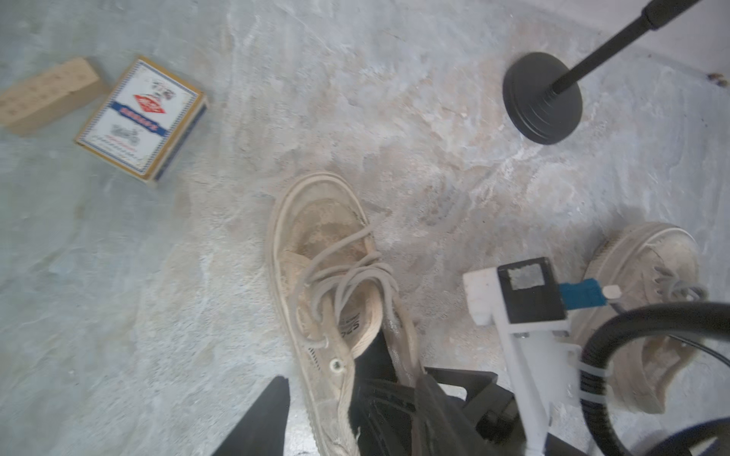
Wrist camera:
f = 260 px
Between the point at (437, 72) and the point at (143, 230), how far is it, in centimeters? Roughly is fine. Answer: Approximately 33 cm.
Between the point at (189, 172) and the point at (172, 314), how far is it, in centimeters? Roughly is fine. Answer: Approximately 11 cm.
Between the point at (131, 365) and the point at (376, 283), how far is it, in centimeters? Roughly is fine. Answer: Approximately 20 cm.
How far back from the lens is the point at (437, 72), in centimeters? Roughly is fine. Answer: Approximately 29 cm.
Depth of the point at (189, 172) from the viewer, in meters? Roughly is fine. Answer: Approximately 0.22 m.
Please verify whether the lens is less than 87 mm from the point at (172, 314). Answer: No.
